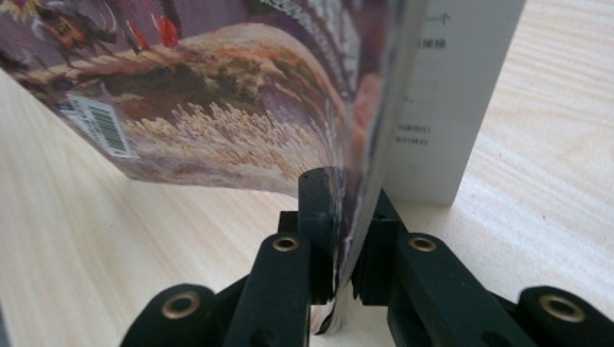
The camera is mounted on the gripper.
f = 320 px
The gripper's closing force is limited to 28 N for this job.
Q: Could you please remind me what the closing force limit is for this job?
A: The closing force limit for this job is 28 N.
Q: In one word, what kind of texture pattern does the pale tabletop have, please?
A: Woodgrain
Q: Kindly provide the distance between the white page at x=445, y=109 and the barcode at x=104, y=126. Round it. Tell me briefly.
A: Roughly 0.15 meters.
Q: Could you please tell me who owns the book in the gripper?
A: The photo doesn't show who owns the book, so I can't tell.
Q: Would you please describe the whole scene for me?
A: A black gripper is holding a book or booklet by its spine area above a pale wooden surface. The cover on the left has a colourful illustration, while a plain, light-coloured side with some printed text is visible on the right.
